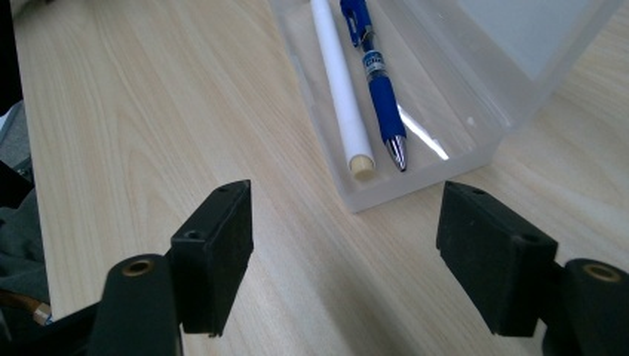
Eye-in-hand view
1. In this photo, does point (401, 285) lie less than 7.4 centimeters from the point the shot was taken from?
no
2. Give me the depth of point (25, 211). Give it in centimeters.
Approximately 31.5 centimeters.
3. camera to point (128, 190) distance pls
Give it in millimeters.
It's about 192 millimeters away.
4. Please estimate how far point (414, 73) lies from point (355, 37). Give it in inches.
Straight line: 1.7 inches.
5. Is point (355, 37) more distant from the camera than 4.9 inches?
yes
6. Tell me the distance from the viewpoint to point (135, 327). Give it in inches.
I'd estimate 2.0 inches.
